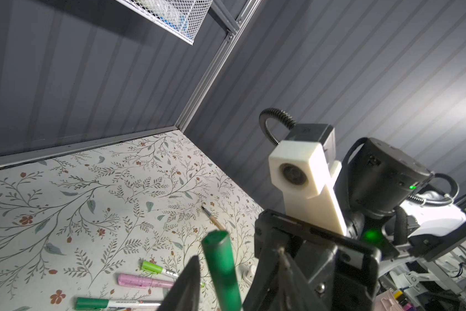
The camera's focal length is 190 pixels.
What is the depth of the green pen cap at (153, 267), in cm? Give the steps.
Actual size: about 4.1 cm
Edge pixels: (141, 264), (161, 270)
Apparent size = sqrt((161 - 141)^2 + (270 - 264)^2) = 21 px
Distance = focal length * actual size / apparent size = 190 * 4.1 / 21 = 37.1 cm
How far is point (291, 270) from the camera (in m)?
0.080
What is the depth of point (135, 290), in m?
0.334
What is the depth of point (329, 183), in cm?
12.3
